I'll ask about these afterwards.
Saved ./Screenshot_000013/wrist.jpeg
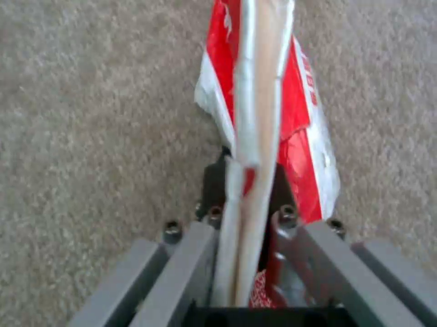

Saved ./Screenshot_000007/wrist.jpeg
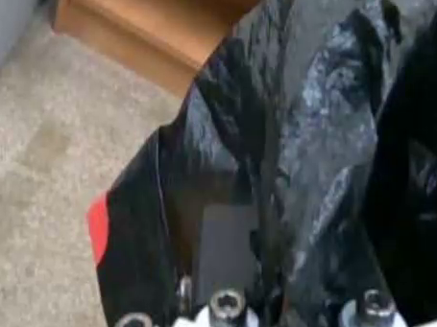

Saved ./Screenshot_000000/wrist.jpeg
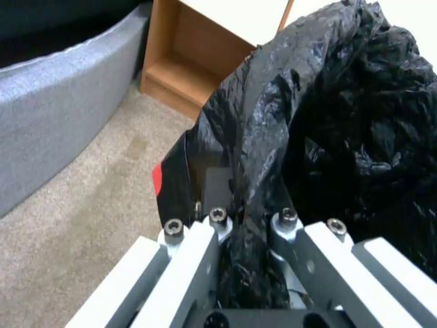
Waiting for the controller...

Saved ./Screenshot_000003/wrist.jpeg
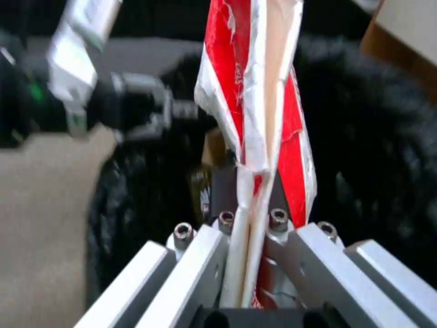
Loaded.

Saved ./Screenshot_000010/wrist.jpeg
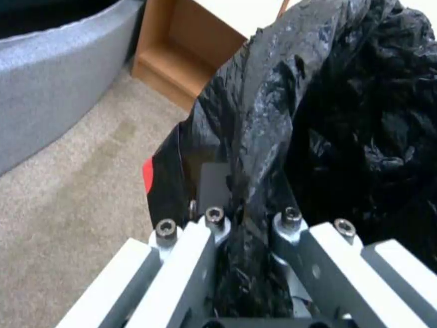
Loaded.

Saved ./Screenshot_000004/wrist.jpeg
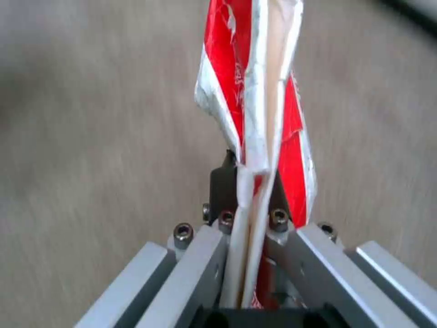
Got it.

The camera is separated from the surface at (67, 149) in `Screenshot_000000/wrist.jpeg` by 47.2 centimeters.
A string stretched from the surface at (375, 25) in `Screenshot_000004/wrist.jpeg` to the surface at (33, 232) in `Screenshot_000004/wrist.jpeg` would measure 79.7 centimeters.
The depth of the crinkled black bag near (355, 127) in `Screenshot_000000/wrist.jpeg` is 19.7 centimeters.
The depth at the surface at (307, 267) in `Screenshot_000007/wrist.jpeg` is 9.8 centimeters.
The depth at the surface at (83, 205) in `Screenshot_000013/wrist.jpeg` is 11.9 centimeters.
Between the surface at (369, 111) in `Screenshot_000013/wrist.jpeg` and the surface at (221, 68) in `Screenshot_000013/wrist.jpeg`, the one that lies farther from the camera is the surface at (369, 111) in `Screenshot_000013/wrist.jpeg`.
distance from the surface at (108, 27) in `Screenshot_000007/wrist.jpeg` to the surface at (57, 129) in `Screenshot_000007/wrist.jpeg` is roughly 20.8 centimeters
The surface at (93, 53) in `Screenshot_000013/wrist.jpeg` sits 13.3 centimeters from the camera.
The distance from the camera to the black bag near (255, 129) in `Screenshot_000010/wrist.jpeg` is 10.7 centimeters.
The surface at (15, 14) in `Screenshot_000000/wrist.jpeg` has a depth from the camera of 31.1 centimeters.
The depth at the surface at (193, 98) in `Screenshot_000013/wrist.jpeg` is 13.7 centimeters.
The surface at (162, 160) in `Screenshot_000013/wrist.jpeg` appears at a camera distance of 12.8 centimeters.
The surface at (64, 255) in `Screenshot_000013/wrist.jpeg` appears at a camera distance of 11.4 centimeters.
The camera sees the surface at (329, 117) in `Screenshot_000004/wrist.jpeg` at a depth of 42.6 centimeters.
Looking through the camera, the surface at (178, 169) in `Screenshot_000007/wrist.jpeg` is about 14.8 centimeters away.
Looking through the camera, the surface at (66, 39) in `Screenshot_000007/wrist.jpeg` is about 81.2 centimeters away.
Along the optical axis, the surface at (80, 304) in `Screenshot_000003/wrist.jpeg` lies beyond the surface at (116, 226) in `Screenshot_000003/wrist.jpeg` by 23.1 centimeters.
